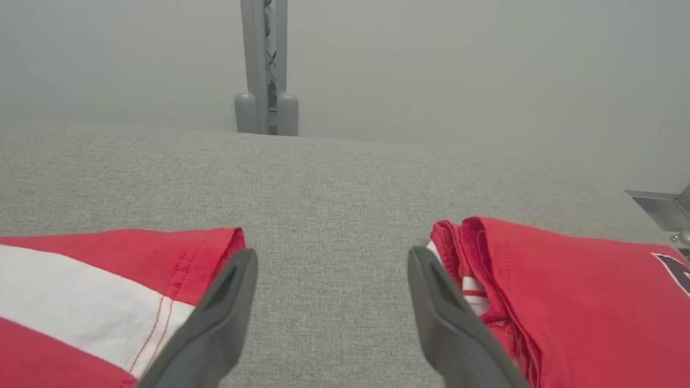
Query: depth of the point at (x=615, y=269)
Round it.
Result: 0.24 meters
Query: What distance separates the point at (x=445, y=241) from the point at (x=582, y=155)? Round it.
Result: 0.72 meters
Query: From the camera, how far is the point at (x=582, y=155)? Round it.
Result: 0.82 meters
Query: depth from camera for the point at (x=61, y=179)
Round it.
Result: 0.28 meters
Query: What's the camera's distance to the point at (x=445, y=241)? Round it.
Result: 0.25 meters
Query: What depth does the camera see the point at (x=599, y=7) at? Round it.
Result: 0.61 meters
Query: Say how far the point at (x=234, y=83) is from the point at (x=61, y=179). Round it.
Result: 0.42 meters
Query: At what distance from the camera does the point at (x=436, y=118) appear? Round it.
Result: 0.74 meters
